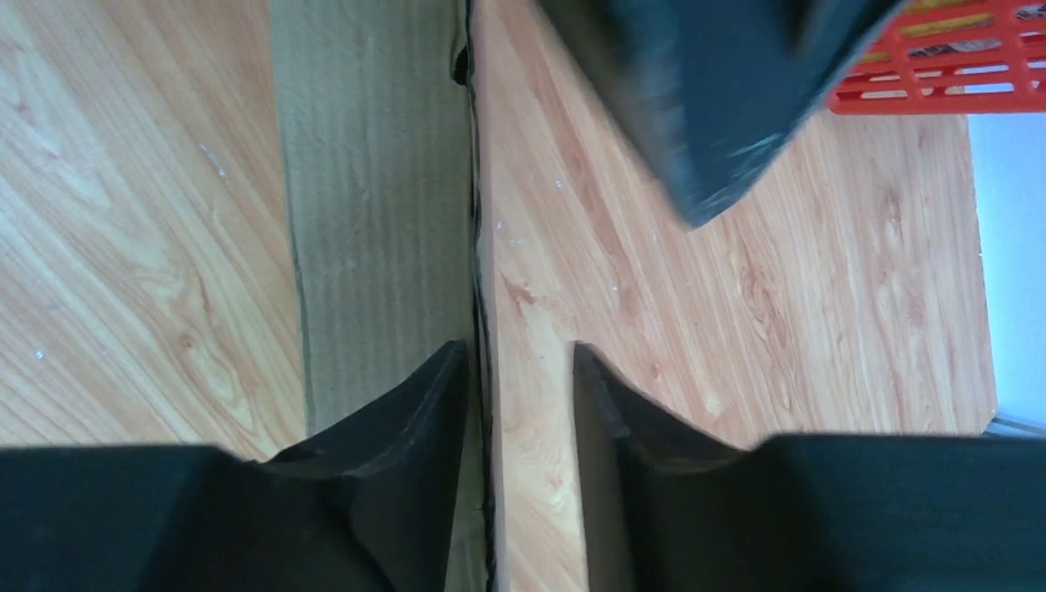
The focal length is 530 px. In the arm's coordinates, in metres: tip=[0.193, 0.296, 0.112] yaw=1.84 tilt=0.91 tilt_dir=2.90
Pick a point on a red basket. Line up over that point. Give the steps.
Red basket: at (956, 58)
Where the gripper would land: (388, 313)
Gap right in the image ≈ 0.290 m
Gap up in the image ≈ 0.125 m
Image right, in the arm's axes = (cos(yaw), sin(yaw)) = (cos(1.84), sin(1.84)) = (-0.266, 0.964)
Image up, in the arm's axes = (-sin(yaw), cos(yaw)) = (-0.964, -0.266)
Move = gap right × image right + gap up × image up = 0.290 × (-0.266, 0.964) + 0.125 × (-0.964, -0.266) = (-0.198, 0.246) m
Goal = tip + move = (0.193, 0.296) + (-0.198, 0.246) = (-0.005, 0.542) m
Length of the move = √((-0.198)² + 0.246²) = 0.316 m
Lined up to begin with (within 0.02 m)? 0.316 ≥ 0.02, so no
